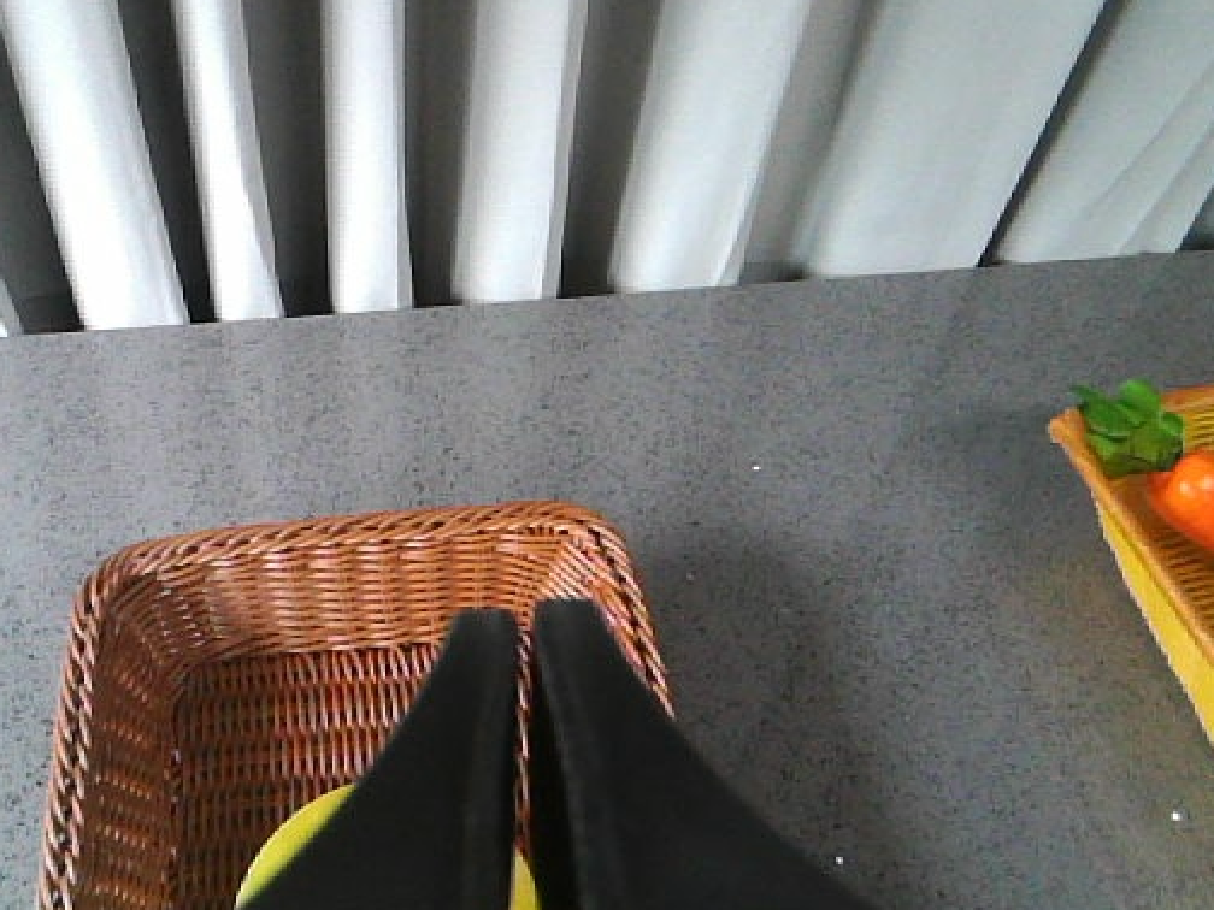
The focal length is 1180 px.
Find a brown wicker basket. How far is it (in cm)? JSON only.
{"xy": [246, 663], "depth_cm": 54.5}
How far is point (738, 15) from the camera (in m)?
0.612
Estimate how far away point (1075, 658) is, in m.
0.595
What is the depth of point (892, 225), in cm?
76.7
